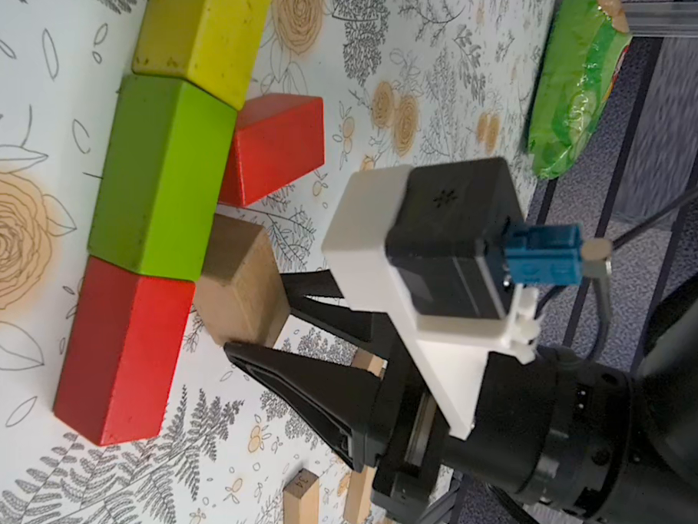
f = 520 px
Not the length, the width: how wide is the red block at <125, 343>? Approx. 39 mm.
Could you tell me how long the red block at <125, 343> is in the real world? Approx. 56 mm.
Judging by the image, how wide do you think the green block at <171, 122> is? Approx. 40 mm.
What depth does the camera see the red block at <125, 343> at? Approx. 174 mm.
